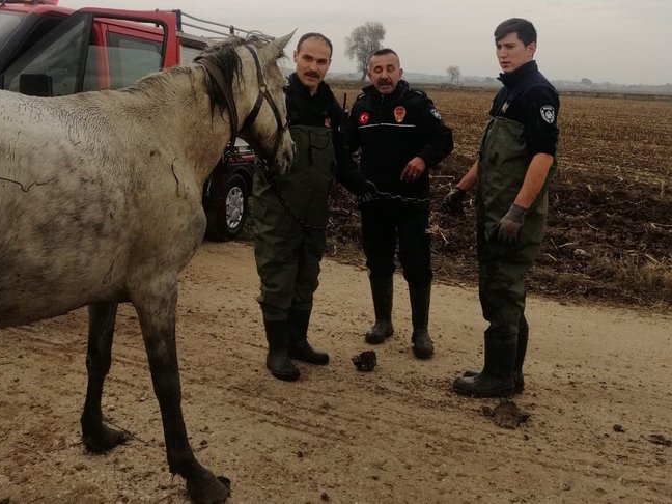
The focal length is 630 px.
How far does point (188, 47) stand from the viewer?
7.91m

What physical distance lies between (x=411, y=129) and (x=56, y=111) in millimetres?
2829

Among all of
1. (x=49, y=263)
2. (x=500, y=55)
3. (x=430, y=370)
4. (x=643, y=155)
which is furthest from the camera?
(x=643, y=155)

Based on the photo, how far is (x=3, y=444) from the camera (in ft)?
10.6

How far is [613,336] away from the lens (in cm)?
539

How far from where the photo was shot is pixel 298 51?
161 inches

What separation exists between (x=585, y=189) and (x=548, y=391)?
7.54m

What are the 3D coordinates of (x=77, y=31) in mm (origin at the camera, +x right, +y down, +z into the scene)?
(-2302, -1961, 5638)

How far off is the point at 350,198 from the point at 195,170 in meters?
7.67

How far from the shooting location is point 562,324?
5.66m

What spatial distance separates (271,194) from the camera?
4124 millimetres

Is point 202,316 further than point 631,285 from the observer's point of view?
No

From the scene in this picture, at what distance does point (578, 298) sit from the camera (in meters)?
6.47

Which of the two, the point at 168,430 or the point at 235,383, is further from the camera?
the point at 235,383

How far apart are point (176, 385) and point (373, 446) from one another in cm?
117

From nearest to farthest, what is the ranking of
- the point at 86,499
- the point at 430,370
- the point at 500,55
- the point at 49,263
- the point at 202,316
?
1. the point at 49,263
2. the point at 86,499
3. the point at 500,55
4. the point at 430,370
5. the point at 202,316

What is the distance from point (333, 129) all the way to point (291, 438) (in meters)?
2.09

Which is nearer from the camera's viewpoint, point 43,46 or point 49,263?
point 49,263

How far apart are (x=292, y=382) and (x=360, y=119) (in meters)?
2.03

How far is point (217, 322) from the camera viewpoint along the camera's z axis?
5.28 m

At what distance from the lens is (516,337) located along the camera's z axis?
4.07 metres

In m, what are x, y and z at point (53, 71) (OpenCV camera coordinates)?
(-2.45, -1.57, 5.49)

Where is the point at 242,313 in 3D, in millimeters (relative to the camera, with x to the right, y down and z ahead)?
(-818, 538, 5514)
